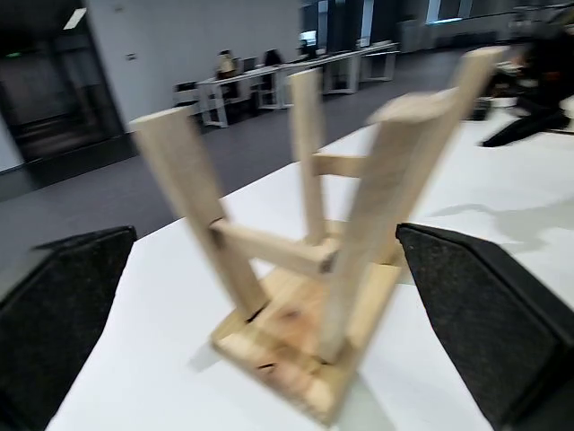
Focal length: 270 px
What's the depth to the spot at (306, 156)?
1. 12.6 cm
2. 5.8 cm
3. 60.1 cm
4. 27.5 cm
4

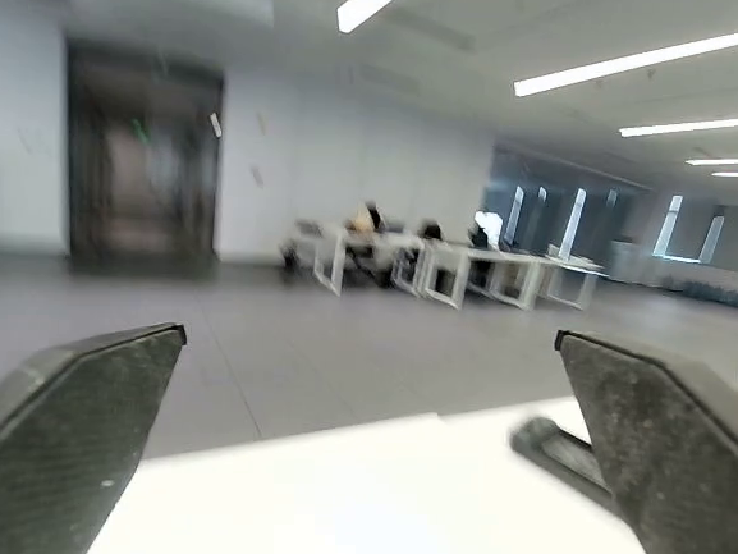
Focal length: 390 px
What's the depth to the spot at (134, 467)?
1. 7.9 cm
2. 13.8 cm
1

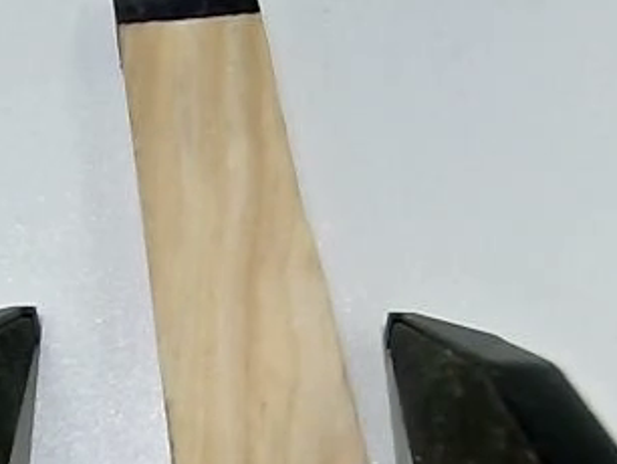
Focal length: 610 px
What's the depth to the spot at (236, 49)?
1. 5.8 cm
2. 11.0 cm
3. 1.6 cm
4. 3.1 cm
2

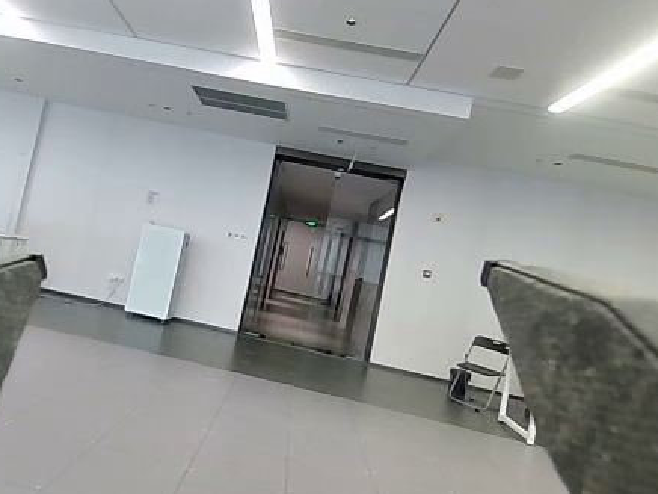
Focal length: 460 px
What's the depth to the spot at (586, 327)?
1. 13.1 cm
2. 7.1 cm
2

